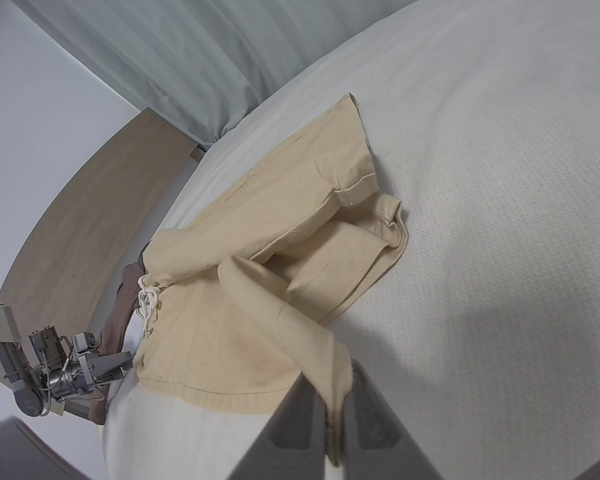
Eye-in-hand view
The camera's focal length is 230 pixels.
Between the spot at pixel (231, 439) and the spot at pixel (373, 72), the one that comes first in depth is the spot at pixel (231, 439).
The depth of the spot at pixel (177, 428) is 7.1 in.
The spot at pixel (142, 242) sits 38.9 in from the camera.
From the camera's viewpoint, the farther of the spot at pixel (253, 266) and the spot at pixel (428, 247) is the spot at pixel (253, 266).
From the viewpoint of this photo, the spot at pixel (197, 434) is 6.2 in away.
